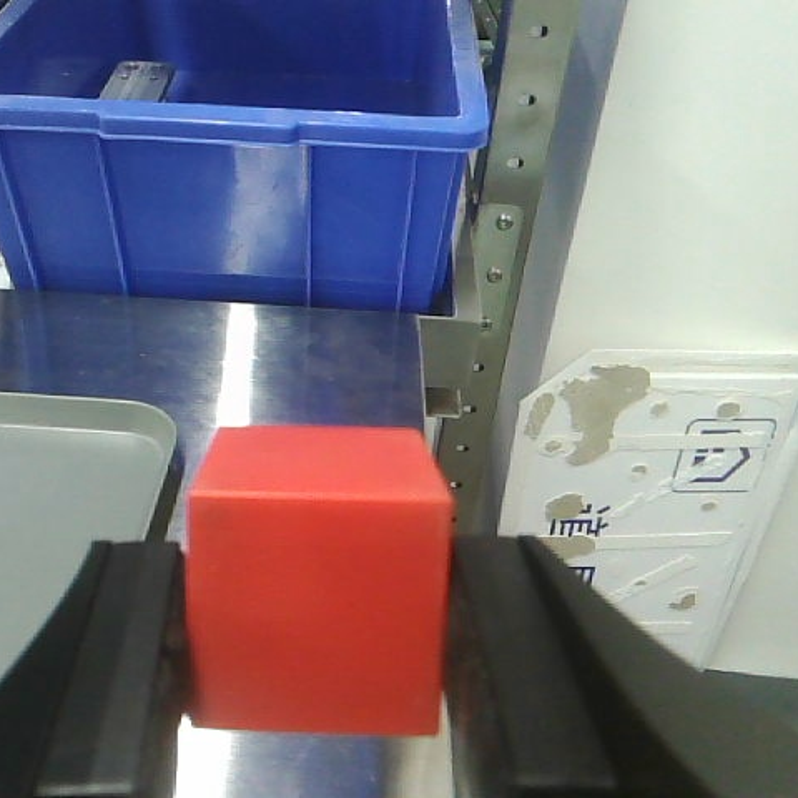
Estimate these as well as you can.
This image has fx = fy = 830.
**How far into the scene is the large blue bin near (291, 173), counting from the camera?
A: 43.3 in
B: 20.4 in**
B

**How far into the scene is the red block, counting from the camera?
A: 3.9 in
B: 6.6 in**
A

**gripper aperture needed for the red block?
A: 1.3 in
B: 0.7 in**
A

